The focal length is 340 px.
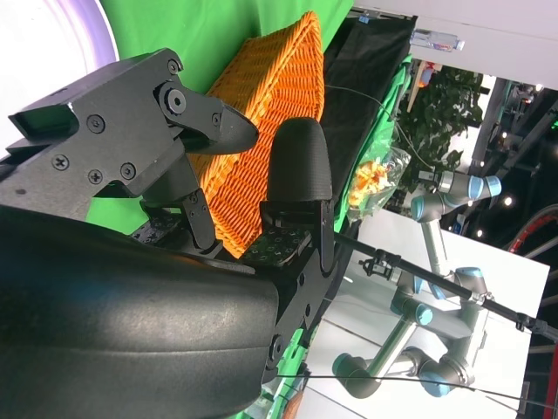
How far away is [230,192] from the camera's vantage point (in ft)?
1.59

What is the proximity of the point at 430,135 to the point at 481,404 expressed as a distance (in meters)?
2.91

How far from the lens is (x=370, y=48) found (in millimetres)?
1087

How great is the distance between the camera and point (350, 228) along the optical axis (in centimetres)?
117.5

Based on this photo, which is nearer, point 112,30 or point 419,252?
point 112,30

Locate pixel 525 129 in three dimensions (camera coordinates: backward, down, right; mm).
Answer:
(-4519, -1069, 3264)

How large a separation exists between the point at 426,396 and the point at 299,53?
69.69 inches

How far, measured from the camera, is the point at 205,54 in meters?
0.38

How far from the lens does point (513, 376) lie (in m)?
1.59

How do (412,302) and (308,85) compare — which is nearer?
(308,85)

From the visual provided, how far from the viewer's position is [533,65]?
6.973ft

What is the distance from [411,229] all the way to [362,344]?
689mm

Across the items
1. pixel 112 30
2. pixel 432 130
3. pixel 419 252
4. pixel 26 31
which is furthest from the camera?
pixel 432 130

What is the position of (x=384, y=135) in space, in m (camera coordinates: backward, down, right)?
(-1.084, -0.234, 0.322)

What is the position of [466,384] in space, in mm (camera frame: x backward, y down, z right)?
(-1433, 752, 785)

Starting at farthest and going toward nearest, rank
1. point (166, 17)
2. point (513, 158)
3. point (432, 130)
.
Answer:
point (513, 158) → point (432, 130) → point (166, 17)

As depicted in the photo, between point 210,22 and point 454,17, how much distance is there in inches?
89.29

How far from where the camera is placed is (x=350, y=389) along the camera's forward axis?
1.31 meters

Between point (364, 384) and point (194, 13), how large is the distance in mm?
1352

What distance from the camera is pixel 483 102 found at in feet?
13.05

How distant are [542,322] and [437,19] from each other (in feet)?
6.65

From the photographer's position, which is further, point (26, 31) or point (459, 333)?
point (459, 333)

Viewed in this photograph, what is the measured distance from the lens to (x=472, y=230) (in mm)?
4947
